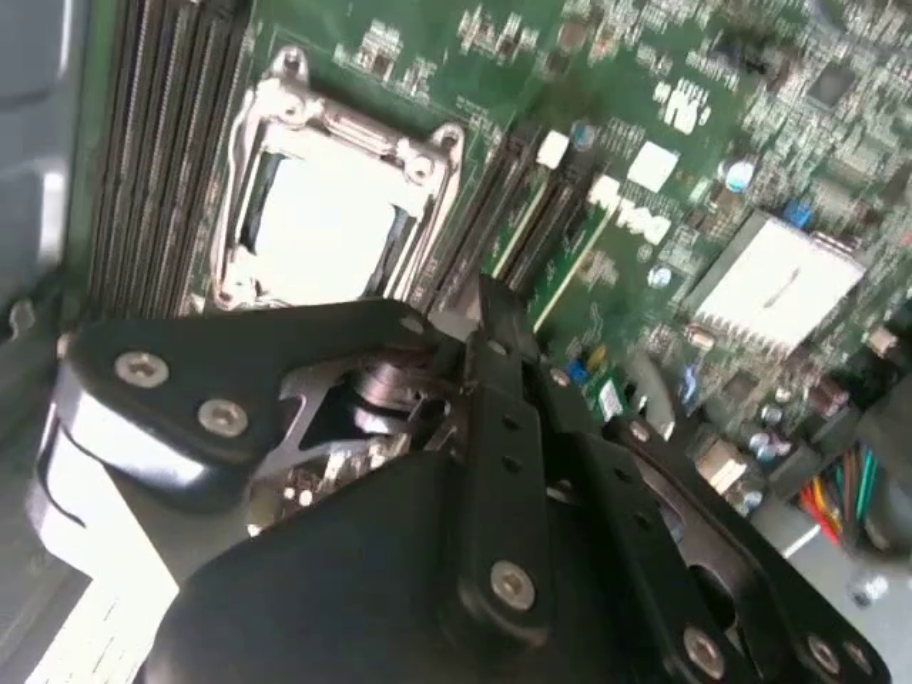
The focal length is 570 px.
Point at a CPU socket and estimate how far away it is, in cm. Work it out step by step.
Location: (337, 203)
Endpoints: (228, 163), (430, 253)
Apparent span = sqrt((430 - 228)^2 + (253 - 163)^2) = 221 px
Physical span ≈ 7.9 cm
Depth = focal length * physical span / apparent span = 570 * 7.9 / 221 = 20.4 cm
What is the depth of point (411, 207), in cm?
20.2
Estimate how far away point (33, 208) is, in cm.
19.8
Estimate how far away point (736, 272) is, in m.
0.206
